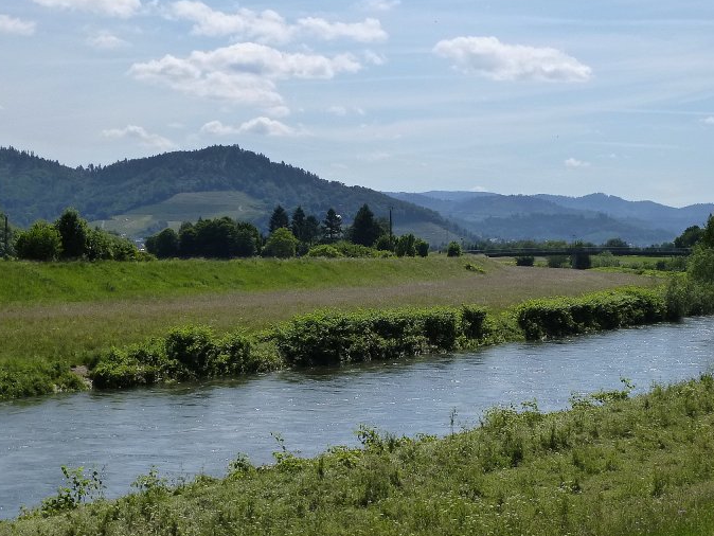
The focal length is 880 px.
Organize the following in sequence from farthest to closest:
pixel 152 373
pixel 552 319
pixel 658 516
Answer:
pixel 552 319, pixel 152 373, pixel 658 516

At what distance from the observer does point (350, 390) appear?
1404 inches

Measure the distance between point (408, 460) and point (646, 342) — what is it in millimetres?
37669

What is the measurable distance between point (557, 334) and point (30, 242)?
132 ft

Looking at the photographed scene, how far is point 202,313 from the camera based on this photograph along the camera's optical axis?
52.1m

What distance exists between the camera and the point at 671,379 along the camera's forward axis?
36.2 m

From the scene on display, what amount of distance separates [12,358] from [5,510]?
18773 mm

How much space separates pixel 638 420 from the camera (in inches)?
894

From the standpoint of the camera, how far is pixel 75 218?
241 feet

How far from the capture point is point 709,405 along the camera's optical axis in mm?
24198

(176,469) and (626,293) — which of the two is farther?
(626,293)

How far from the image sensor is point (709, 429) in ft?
66.8

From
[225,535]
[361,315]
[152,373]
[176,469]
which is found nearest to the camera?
[225,535]

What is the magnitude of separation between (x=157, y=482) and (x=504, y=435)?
8.11m

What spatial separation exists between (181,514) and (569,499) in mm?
6625

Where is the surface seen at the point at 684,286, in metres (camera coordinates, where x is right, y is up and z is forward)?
(27.62, -1.59, 72.90)

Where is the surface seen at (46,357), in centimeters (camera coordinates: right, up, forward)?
(-1274, -367, 3738)

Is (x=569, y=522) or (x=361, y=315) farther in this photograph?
(x=361, y=315)

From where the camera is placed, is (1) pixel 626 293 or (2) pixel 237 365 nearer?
(2) pixel 237 365

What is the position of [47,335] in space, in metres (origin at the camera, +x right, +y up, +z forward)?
(-13.86, -3.01, 40.76)

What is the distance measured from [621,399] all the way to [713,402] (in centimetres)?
351

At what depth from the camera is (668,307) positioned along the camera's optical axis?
7040cm

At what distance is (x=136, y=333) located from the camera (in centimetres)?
4260
